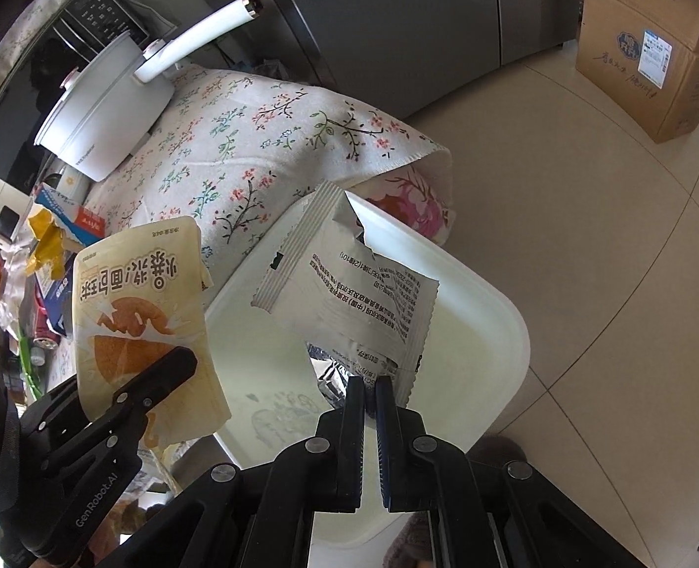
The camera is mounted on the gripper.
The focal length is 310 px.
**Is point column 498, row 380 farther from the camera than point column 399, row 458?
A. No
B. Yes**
B

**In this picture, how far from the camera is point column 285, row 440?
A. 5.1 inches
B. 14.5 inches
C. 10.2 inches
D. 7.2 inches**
C

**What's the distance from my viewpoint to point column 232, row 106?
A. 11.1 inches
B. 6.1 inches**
A

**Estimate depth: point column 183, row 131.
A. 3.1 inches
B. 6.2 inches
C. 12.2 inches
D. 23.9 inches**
C

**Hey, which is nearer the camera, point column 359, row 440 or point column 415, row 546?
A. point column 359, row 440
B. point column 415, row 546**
A

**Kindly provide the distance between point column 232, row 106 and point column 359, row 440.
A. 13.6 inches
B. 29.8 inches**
A

